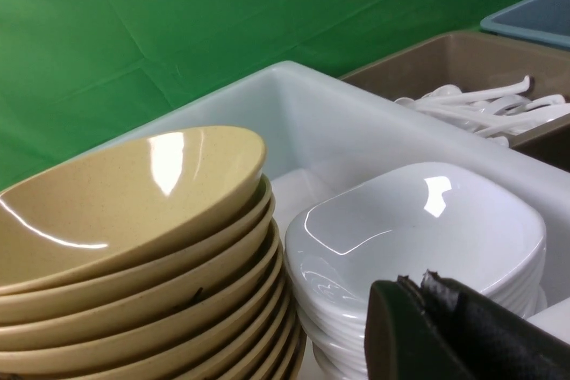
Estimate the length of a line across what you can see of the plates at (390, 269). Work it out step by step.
Actual span ~ 12.7 cm
Edges: (299, 305), (538, 213)
Span in the image = sqrt((538 - 299)**2 + (305 - 213)**2) = 256 px
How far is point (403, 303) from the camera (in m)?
0.101
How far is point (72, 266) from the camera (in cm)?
35.8
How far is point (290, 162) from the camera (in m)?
0.675
